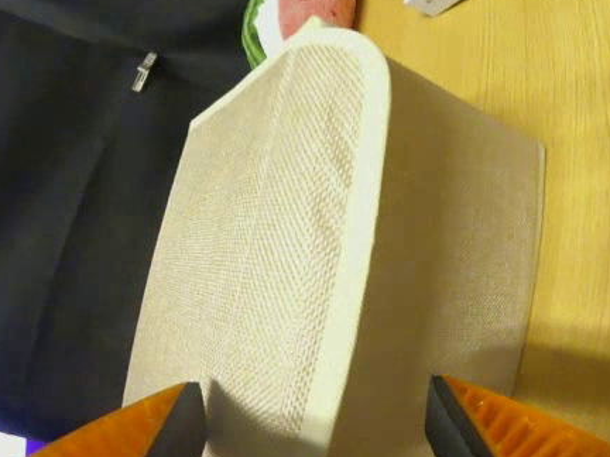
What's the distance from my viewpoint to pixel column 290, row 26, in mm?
491
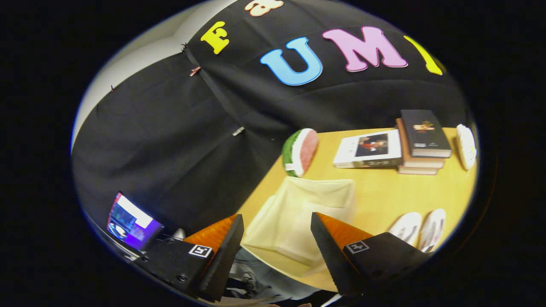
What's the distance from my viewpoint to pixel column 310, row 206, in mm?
462
